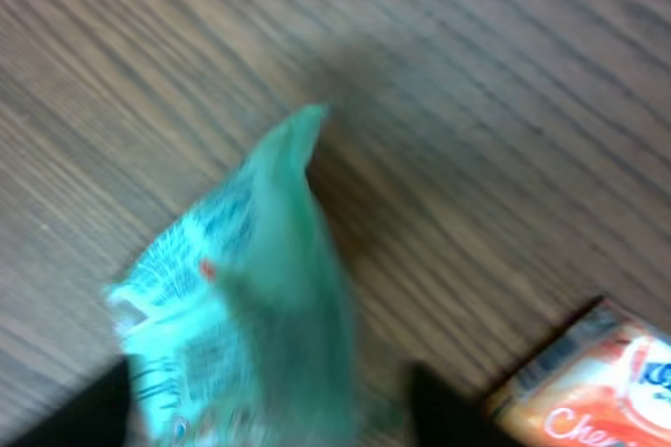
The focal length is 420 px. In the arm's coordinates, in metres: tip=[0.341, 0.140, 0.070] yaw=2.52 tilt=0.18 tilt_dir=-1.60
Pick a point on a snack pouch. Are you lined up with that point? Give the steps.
Snack pouch: at (597, 402)
Spot straight below the gripper: (295, 258)
Offset right in the picture: about 0.115 m
Offset up in the picture: about -0.048 m
Picture right, in the arm's axes = (cos(yaw), sin(yaw)) = (cos(2.52), sin(2.52)) = (-0.813, 0.582)
Picture up, in the arm's axes = (-sin(yaw), cos(yaw)) = (-0.582, -0.813)
Move = offset right * picture right + offset up * picture up = 0.115 * (-0.813, 0.582) + (-0.048) * (-0.582, -0.813) = (-0.066, 0.106) m
Goal = tip + move = (0.341, 0.140) + (-0.066, 0.106) = (0.275, 0.246) m
Distance to move = sqrt((-0.066)^2 + 0.106^2) = 0.125 m
Lined up (within 0.02 m)? 0.125 >= 0.02, so no
